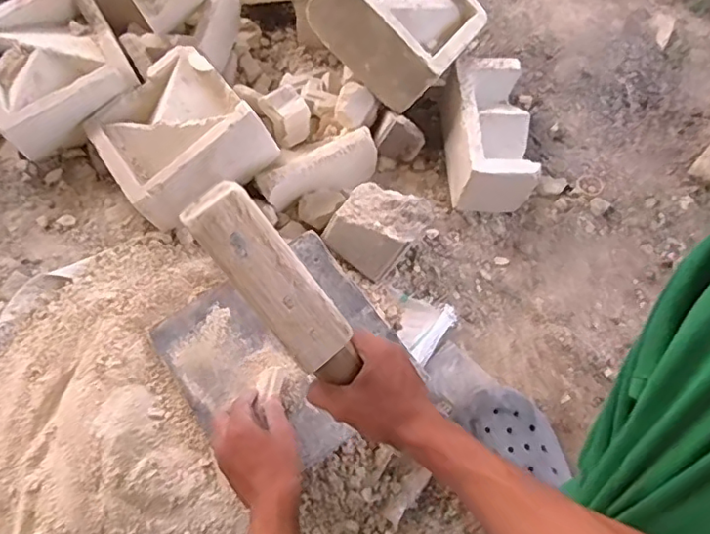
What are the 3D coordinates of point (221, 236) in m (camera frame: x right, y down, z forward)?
(-0.088, -0.020, 0.372)

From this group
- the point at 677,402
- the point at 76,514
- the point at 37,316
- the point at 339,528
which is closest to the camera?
the point at 677,402

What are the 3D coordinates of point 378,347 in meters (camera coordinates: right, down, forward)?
(0.019, 0.067, 0.467)

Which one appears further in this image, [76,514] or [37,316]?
[37,316]

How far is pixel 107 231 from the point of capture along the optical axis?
78.8 centimetres

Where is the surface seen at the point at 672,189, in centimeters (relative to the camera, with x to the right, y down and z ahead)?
(46.1, -11.1, 86.0)

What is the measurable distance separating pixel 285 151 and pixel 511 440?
0.499 metres

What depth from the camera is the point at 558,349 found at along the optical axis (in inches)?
29.85

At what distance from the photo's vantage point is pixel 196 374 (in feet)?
2.124

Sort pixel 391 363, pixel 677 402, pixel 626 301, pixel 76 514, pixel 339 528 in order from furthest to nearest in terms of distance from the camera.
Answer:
pixel 626 301 → pixel 339 528 → pixel 76 514 → pixel 391 363 → pixel 677 402

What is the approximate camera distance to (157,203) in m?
0.723

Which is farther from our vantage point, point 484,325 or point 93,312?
point 484,325

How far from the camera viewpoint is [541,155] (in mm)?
902

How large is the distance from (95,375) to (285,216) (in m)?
0.329

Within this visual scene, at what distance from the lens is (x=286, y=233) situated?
784 millimetres

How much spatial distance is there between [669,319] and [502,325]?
1.293ft

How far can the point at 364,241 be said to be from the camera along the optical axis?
2.468ft

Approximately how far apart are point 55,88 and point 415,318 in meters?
0.592

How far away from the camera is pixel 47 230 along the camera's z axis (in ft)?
2.580

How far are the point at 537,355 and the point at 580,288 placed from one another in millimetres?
124

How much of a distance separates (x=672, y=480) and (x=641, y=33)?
3.004 feet

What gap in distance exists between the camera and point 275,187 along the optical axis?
0.770 meters

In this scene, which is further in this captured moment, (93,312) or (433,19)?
(433,19)
